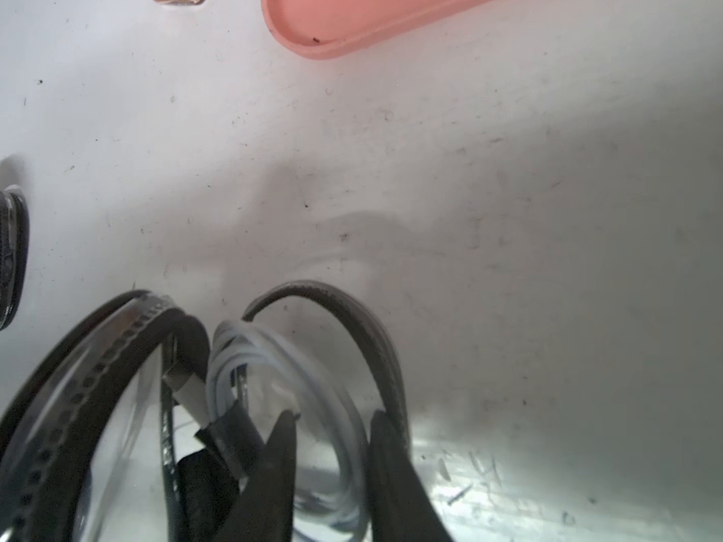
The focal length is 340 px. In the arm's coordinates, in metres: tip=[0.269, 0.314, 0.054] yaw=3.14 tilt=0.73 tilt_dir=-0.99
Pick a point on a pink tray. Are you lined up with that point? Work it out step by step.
Pink tray: pixel (335, 9)
Where the gripper would land if it went straight down: (382, 386)
Error right in the picture ≈ -0.016 m
Error up in the picture ≈ 0.149 m
Picture right, in the arm's axes = (cos(yaw), sin(yaw)) = (cos(3.14), sin(3.14)) = (-1.000, 0.002)
Picture up, in the arm's axes = (-sin(yaw), cos(yaw)) = (-0.002, -1.000)
Move = error right · picture right + error up · picture up = -0.016 · (-1.000, 0.002) + 0.149 · (-0.002, -1.000) = (0.016, -0.149) m
Target = tip + move = (0.269, 0.314) + (0.016, -0.149) = (0.285, 0.165) m
Length of the move = √(0.016² + (-0.149)²) = 0.150 m
Lined up (within 0.02 m)? 0.150 ≥ 0.02, so no
